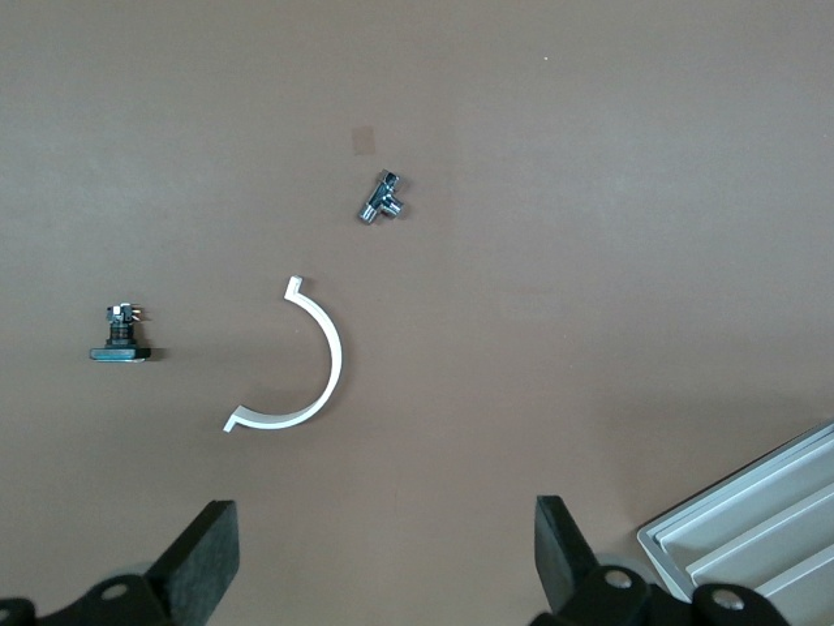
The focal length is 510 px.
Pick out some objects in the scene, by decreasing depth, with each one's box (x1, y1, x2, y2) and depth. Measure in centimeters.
white curved plastic part: [224, 275, 343, 433], 57.9 cm
gray plastic tray: [637, 423, 834, 626], 50.6 cm

